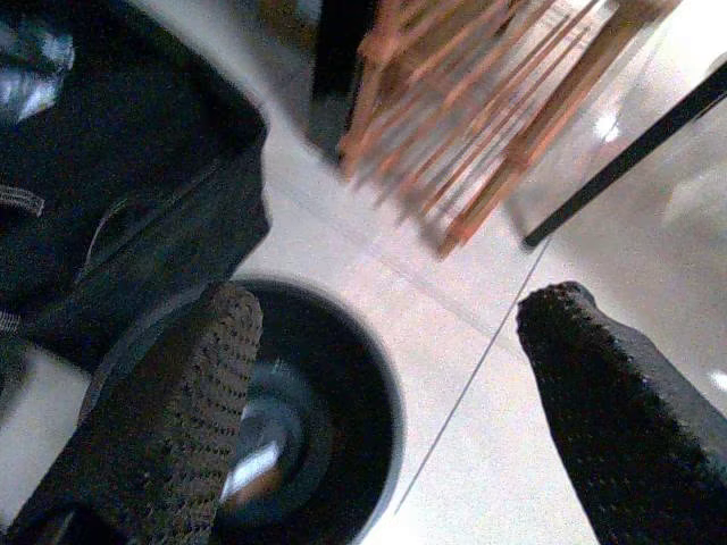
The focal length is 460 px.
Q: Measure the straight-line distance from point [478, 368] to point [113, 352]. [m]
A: About 0.500 meters, straight-line.
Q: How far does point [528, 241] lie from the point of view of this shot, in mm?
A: That's 797 millimeters.
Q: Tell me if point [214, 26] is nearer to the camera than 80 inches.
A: Yes.
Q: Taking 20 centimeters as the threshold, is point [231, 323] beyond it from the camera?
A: No.
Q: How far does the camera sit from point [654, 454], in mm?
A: I'd say 62 millimeters.
